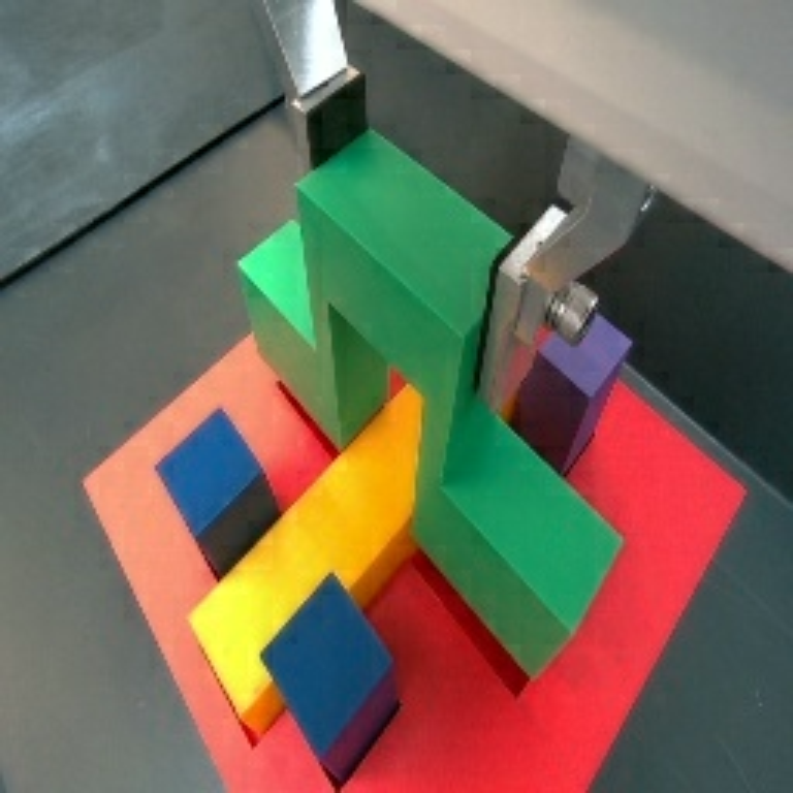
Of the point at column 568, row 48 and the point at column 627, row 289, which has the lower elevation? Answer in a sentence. The point at column 627, row 289 is lower.
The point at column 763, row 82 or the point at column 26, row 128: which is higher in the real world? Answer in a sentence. It's the point at column 763, row 82.
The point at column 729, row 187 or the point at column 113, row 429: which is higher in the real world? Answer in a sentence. The point at column 729, row 187 is higher.
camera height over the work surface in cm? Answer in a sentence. It's 27 centimetres up.
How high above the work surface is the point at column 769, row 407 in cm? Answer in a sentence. It's 3 centimetres up.
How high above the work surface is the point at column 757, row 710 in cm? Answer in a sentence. It's 0 centimetres up.
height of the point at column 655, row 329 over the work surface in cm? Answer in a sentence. Its height is 3 centimetres.
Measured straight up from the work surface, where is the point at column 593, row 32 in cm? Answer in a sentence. Its height is 23 centimetres.
